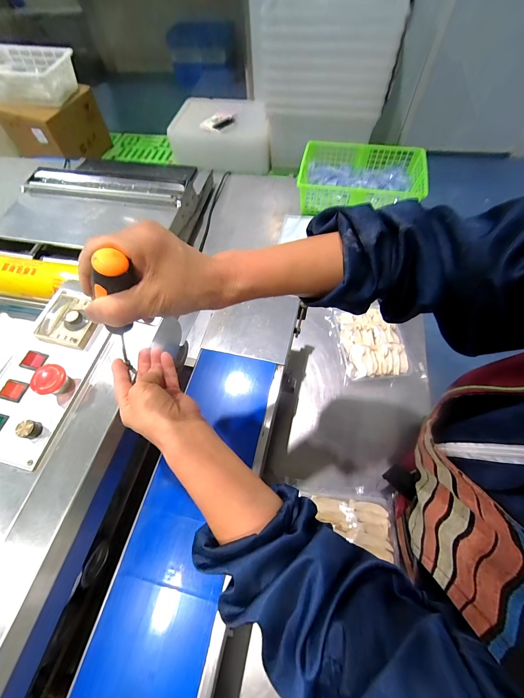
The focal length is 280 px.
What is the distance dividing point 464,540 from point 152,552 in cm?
35.3

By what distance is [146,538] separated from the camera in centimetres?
37.1

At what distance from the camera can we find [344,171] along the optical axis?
2.856 ft

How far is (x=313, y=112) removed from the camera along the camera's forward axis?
181.9 centimetres

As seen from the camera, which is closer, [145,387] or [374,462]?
[145,387]

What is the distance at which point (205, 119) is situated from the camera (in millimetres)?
1983

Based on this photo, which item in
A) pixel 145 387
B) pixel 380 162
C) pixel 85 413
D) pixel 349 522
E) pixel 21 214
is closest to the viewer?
pixel 145 387

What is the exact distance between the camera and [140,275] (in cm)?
21.2

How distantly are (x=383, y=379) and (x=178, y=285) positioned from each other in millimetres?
497

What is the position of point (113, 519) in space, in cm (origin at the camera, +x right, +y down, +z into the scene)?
(-20.0, 23.0, 37.8)

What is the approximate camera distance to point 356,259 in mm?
261

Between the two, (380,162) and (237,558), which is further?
(380,162)

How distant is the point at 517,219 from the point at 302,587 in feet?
1.085

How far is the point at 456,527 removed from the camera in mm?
219

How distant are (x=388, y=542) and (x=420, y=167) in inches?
37.21

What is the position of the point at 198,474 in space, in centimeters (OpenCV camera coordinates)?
(-6.1, 12.1, 26.9)

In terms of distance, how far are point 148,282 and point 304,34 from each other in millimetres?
2752

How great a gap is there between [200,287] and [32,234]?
78.9cm

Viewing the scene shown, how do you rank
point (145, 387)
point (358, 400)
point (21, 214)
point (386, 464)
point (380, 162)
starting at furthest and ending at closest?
1. point (380, 162)
2. point (21, 214)
3. point (358, 400)
4. point (386, 464)
5. point (145, 387)

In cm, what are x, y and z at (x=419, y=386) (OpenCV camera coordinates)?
(32.7, 7.8, 58.3)

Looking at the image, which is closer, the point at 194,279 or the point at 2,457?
the point at 194,279

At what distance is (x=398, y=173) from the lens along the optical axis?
2.764 feet

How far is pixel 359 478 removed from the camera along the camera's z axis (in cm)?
51.7
